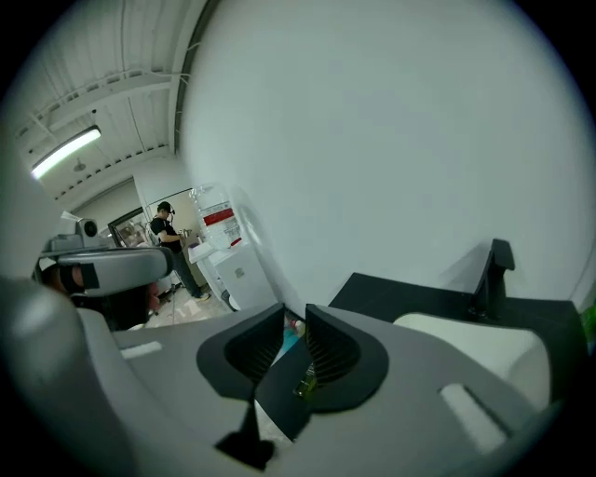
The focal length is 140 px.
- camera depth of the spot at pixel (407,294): 34.9 cm
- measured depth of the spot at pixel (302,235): 64.9 cm
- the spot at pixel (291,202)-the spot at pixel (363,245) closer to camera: the spot at pixel (363,245)
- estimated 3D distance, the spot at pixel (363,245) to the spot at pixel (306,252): 29.3 cm
